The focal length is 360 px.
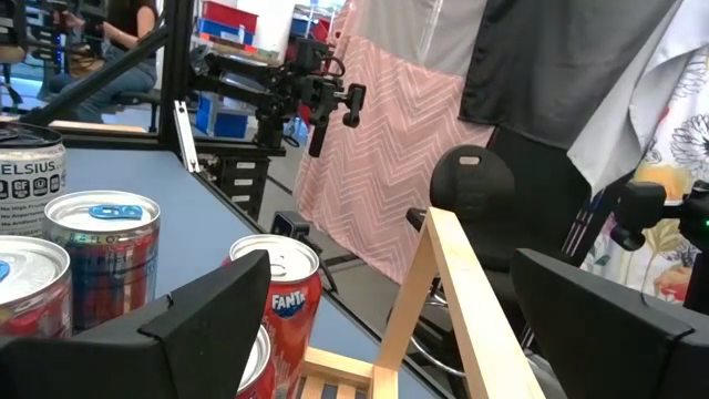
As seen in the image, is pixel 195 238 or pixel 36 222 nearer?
pixel 36 222

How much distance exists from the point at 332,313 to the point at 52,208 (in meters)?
0.261

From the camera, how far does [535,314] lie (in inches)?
3.69

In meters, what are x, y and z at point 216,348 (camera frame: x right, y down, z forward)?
(-0.030, 0.031, 0.075)

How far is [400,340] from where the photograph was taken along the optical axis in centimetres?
29.1

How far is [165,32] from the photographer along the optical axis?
712 millimetres

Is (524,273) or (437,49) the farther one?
(437,49)

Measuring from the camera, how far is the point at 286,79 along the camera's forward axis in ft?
2.701

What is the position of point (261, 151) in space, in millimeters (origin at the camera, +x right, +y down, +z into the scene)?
(-264, -144, 992)

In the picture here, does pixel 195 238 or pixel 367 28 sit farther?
pixel 367 28

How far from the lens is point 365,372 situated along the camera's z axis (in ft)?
0.949

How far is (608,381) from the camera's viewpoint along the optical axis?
7.1cm

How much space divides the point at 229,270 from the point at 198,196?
54.5 cm

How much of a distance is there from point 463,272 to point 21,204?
0.864 ft

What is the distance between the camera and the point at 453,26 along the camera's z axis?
171.4 centimetres

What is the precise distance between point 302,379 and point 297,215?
0.237 metres

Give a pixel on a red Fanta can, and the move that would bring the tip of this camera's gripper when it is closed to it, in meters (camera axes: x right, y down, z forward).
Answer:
(281, 294), offset (-0.054, 0.034, 0.098)

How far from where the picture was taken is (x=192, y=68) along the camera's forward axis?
79.2cm
